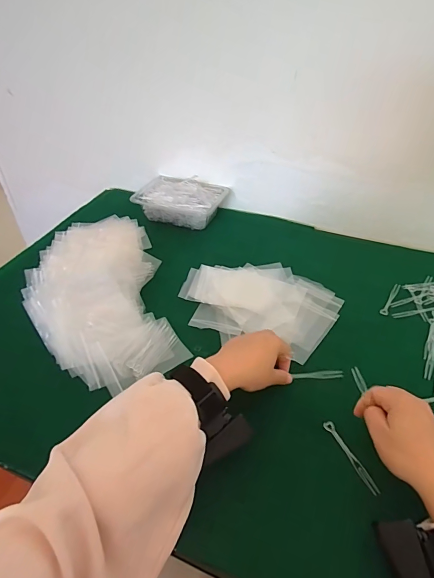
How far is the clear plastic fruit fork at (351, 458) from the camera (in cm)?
41.8
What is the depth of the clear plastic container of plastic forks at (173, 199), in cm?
79.7
